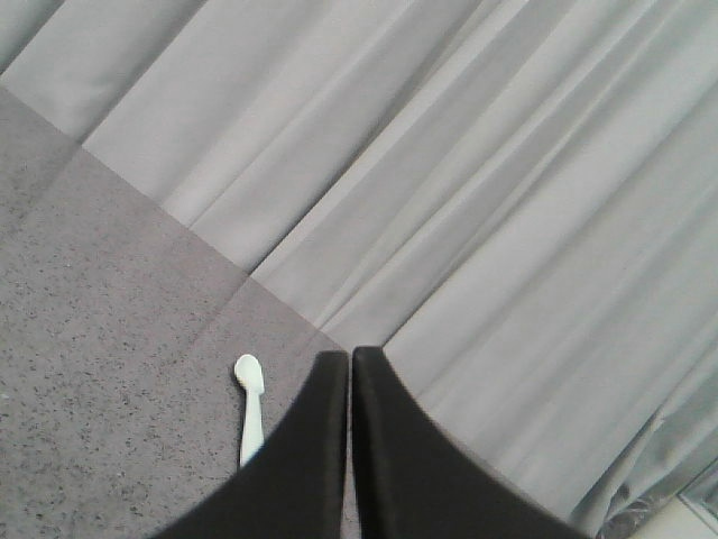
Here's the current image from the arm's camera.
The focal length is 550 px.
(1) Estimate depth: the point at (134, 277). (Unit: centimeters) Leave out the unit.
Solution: 49.1
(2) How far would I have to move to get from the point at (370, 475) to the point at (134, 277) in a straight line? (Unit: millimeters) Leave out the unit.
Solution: 451
